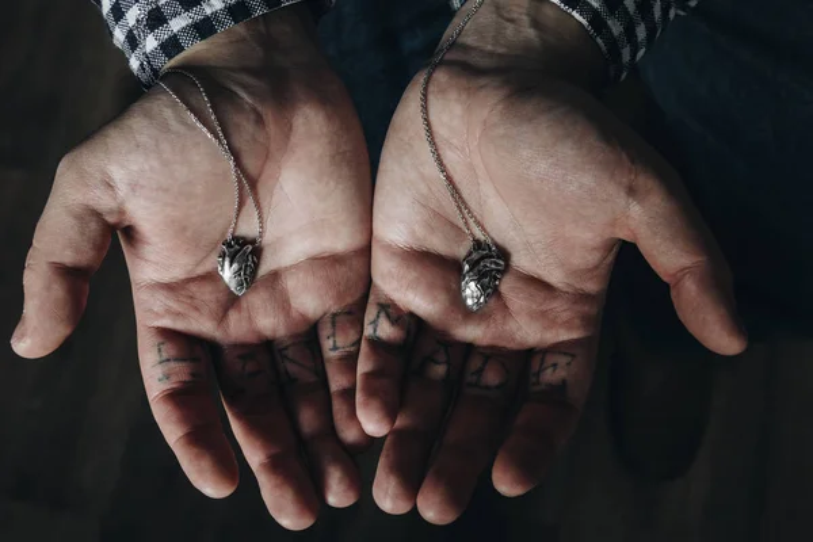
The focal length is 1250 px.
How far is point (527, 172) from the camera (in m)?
0.464
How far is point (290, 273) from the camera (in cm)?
48.7
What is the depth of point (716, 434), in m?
0.524
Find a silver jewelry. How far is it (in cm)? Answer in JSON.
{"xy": [232, 248], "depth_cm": 48.3}
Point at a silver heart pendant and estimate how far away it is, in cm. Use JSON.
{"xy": [481, 274], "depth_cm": 47.2}
